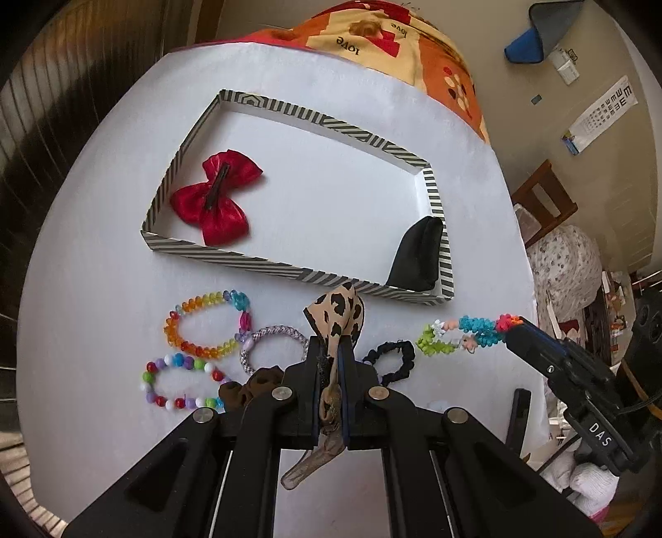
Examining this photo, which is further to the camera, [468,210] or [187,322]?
[468,210]

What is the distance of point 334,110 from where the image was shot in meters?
0.336

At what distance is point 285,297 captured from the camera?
23.4 cm

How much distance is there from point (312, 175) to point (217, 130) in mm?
139

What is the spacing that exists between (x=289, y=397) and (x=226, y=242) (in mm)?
183

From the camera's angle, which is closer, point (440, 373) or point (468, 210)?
point (440, 373)

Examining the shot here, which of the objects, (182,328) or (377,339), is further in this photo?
(377,339)

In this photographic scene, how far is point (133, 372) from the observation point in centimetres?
15.6

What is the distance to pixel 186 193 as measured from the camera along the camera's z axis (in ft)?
0.682

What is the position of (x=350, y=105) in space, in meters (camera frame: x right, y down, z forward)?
(0.031, -0.279, 0.344)

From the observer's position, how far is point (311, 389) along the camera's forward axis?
7.9 centimetres

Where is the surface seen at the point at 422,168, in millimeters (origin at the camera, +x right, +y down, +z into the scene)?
(147, -177, 366)

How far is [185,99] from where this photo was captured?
24.9cm

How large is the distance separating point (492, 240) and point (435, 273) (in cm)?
28.7

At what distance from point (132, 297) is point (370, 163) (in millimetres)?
342

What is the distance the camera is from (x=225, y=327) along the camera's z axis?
0.666ft

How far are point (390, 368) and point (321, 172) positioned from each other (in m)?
0.245

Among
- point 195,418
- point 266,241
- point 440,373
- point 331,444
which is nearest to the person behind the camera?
point 195,418

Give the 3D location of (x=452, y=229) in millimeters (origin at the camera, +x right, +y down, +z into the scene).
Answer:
(200, -79, 381)

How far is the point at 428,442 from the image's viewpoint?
0.060m

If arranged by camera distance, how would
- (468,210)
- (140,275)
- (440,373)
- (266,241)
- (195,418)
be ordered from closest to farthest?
(195,418) → (140,275) → (266,241) → (440,373) → (468,210)

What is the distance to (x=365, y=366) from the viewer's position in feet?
0.313

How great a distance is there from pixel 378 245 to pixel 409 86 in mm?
354
